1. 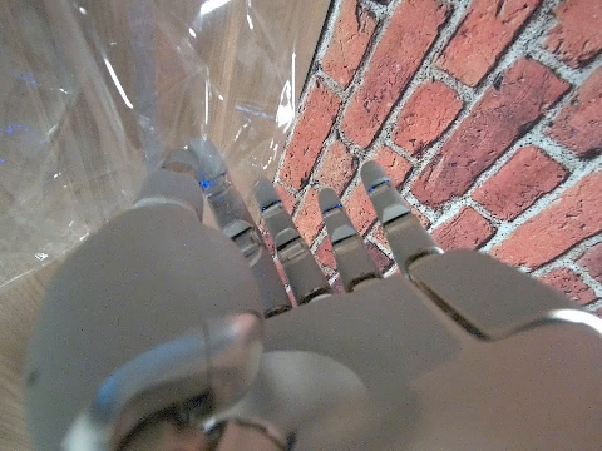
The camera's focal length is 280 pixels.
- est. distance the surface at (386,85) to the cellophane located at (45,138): 36.9 cm.
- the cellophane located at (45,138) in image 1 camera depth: 18.4 cm.
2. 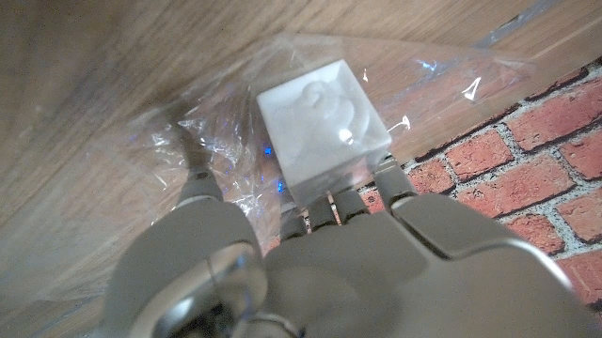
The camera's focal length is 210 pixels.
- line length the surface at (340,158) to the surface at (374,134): 1.6 cm.
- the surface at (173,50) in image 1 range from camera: 22.8 cm.
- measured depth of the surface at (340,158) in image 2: 8.3 cm.
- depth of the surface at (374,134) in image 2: 8.3 cm.
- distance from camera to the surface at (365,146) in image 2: 8.3 cm.
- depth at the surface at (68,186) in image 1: 21.6 cm.
